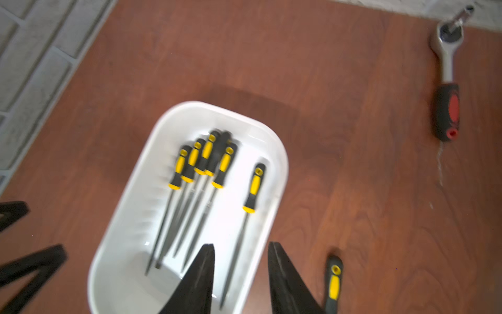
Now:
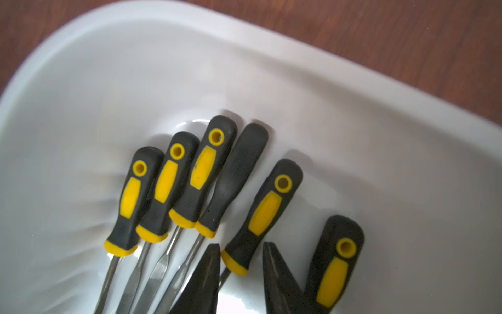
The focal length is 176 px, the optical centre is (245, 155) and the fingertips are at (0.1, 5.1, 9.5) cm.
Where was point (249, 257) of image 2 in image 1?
[222, 181]
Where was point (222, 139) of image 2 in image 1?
[214, 138]
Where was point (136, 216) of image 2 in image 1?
[181, 172]
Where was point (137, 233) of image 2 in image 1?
[182, 178]
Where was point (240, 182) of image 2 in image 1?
[221, 153]
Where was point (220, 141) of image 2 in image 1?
[214, 139]
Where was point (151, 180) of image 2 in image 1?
[187, 157]
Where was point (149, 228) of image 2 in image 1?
[187, 176]
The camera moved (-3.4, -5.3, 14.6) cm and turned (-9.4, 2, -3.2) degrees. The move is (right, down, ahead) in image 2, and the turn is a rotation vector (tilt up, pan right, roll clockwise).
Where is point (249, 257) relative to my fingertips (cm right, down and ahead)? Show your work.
In image 1: (222, 181)
Lens distortion: small
With the camera's turn undone = (222, 181) rotated by (9.4, -2, 3.2) degrees = (215, 151)
Disparity in y = 151 − 257 = -106 px
Pixels from centre = 151 − 155 = -4 px
Depth = (focal length × move down − pixels from centre × move ahead) ÷ disparity = (176 × (-5.3) − (-4) × 14.6) ÷ (-106) = (-932.8 − (-58.4)) ÷ (-106) = -874.4 ÷ (-106) = 8.2 cm
Right of the camera ≈ 0.2 cm
Down from the camera ≈ 4.4 cm
From the fingertips = (right, down, depth) − fingertips = (0.2, 4.4, 8.2) − (0.1, 5.1, 9.5) = (0.1, -0.7, -1.3) cm
Between the fingers? maybe
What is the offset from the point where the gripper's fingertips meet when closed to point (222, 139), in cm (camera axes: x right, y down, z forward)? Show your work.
In image 1: (214, 138)
Lens distortion: small, but non-square pixels can throw off triangulation
Depth ≈ 8.9 cm
Right of the camera = (x − centre x) × depth ÷ focal length = (222 − 245) × 8.9 ÷ 176 = -1.2 cm
Down from the camera = (y − centre y) × depth ÷ focal length = (139 − 155) × 8.9 ÷ 176 = -0.8 cm
From the fingertips = (right, down, depth) − fingertips = (-1.2, -0.8, 8.9) − (0.1, 5.1, 9.5) = (-1.3, -5.9, -0.6) cm
Between the fingers? no
